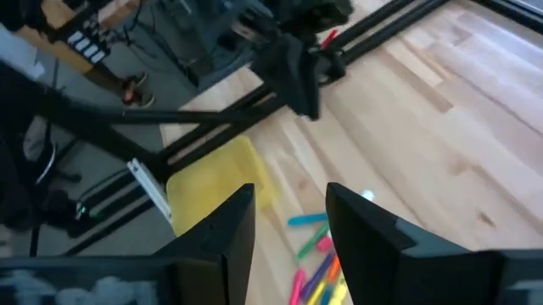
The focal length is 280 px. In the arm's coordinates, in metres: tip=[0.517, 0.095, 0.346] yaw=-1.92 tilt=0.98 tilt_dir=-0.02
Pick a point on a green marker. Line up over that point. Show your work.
Green marker: at (311, 245)
Spot straight below the gripper: (386, 281)
Gap right in the picture ≈ -0.100 m
Gap up in the picture ≈ 0.057 m
Picture right, in the arm's axes = (cos(yaw), sin(yaw)) = (cos(-1.92), sin(-1.92)) = (-0.342, -0.940)
Picture up, in the arm's axes = (-sin(yaw), cos(yaw)) = (0.940, -0.342)
Move = gap right × picture right + gap up × picture up = -0.100 × (-0.342, -0.940) + 0.057 × (0.940, -0.342) = (0.088, 0.075) m
Target = tip + move = (0.517, 0.095) + (0.088, 0.075) = (0.605, 0.170) m
Length of the move = √(0.088² + 0.075²) = 0.116 m
Lined up before the move (within 0.02 m)? 0.116 ≥ 0.02, so no
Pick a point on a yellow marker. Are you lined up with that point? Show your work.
Yellow marker: at (340, 291)
Spot straight below the gripper: (386, 281)
Gap right in the picture ≈ -0.063 m
Gap up in the picture ≈ -0.009 m
Picture right, in the arm's axes = (cos(yaw), sin(yaw)) = (cos(-1.92), sin(-1.92)) = (-0.342, -0.940)
Picture up, in the arm's axes = (-sin(yaw), cos(yaw)) = (0.940, -0.342)
Move = gap right × picture right + gap up × picture up = -0.063 × (-0.342, -0.940) + (-0.009) × (0.940, -0.342) = (0.013, 0.062) m
Target = tip + move = (0.517, 0.095) + (0.013, 0.062) = (0.530, 0.157) m
Length of the move = √(0.013² + 0.062²) = 0.063 m
Lined up (within 0.02 m)? 0.063 ≥ 0.02, so no
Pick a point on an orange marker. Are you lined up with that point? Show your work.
Orange marker: at (334, 269)
Spot straight below the gripper: (386, 281)
Gap right in the picture ≈ -0.069 m
Gap up in the picture ≈ 0.020 m
Picture right, in the arm's axes = (cos(yaw), sin(yaw)) = (cos(-1.92), sin(-1.92)) = (-0.342, -0.940)
Picture up, in the arm's axes = (-sin(yaw), cos(yaw)) = (0.940, -0.342)
Move = gap right × picture right + gap up × picture up = -0.069 × (-0.342, -0.940) + 0.020 × (0.940, -0.342) = (0.042, 0.058) m
Target = tip + move = (0.517, 0.095) + (0.042, 0.058) = (0.559, 0.153) m
Length of the move = √(0.042² + 0.058²) = 0.072 m
Lined up (within 0.02 m)? 0.072 ≥ 0.02, so no
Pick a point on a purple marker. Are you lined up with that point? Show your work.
Purple marker: at (311, 283)
Spot straight below the gripper: (386, 281)
Gap right in the picture ≈ -0.104 m
Gap up in the picture ≈ 0.003 m
Picture right, in the arm's axes = (cos(yaw), sin(yaw)) = (cos(-1.92), sin(-1.92)) = (-0.342, -0.940)
Picture up, in the arm's axes = (-sin(yaw), cos(yaw)) = (0.940, -0.342)
Move = gap right × picture right + gap up × picture up = -0.104 × (-0.342, -0.940) + 0.003 × (0.940, -0.342) = (0.038, 0.097) m
Target = tip + move = (0.517, 0.095) + (0.038, 0.097) = (0.555, 0.192) m
Length of the move = √(0.038² + 0.097²) = 0.104 m
Lined up (within 0.02 m)? 0.104 ≥ 0.02, so no
